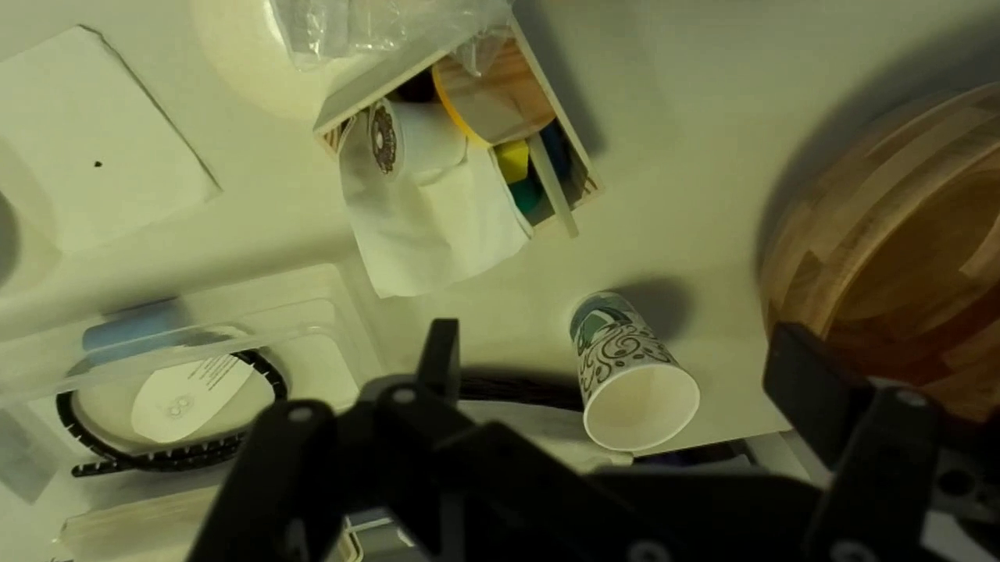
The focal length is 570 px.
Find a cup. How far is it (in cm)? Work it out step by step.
Location: (636, 389)
Edge pixels: (570, 322), (668, 440)
Apparent span = √((668 − 570)² + (440 − 322)²) = 153 px
Physical span ≈ 12.2 cm
Distance = focal length × physical span / apparent span = 570 × 12.2 / 153 = 45.5 cm
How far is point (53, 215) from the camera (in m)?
0.40
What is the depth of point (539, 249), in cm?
46.8
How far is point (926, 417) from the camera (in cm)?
10.8
